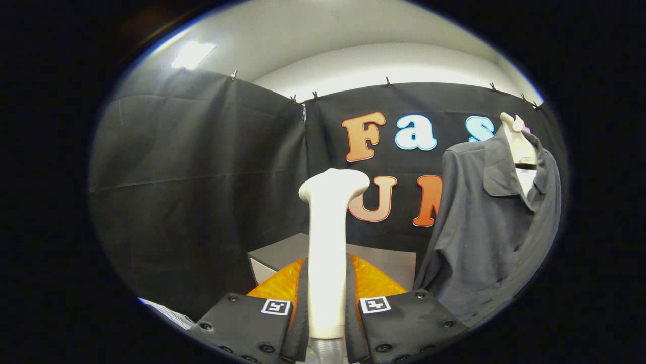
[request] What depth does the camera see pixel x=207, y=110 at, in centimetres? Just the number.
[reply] 57.9
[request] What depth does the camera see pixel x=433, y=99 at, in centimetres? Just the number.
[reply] 82.1
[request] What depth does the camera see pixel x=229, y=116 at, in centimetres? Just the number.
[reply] 71.3
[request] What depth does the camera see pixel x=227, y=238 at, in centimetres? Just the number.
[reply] 71.6
